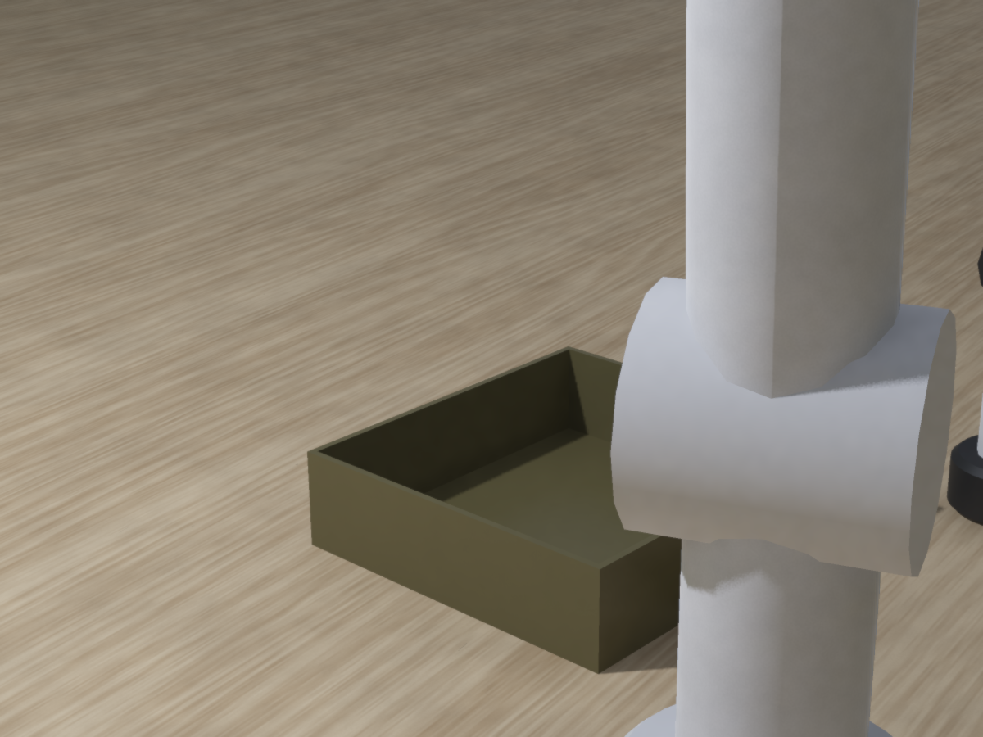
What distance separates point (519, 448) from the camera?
1.12m

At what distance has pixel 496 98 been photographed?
6.881 feet

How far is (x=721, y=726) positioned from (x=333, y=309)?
2.475 feet

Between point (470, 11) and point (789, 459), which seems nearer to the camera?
point (789, 459)

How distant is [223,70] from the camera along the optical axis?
227.3cm

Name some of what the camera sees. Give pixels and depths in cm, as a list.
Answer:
- bin (518, 480): 107.4 cm

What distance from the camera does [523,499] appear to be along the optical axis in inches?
41.29

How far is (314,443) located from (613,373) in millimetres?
200

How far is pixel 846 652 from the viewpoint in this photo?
669mm

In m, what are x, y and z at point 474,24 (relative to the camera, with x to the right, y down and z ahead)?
(-0.025, -0.504, 2.564)

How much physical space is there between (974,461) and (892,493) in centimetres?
43.1

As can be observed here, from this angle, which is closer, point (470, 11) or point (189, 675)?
point (189, 675)

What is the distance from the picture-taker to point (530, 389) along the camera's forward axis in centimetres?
111.0

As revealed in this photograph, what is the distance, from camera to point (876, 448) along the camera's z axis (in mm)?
609

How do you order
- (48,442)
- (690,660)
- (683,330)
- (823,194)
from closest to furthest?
(823,194), (683,330), (690,660), (48,442)

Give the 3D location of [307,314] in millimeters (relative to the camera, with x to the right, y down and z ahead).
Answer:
(-144, -42, 1373)

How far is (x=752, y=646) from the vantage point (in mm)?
664

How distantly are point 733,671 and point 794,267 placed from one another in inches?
6.64
